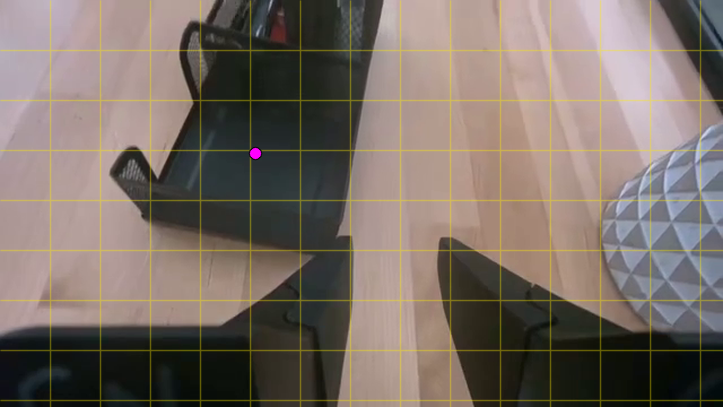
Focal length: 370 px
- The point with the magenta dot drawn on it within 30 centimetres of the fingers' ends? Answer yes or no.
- Yes.
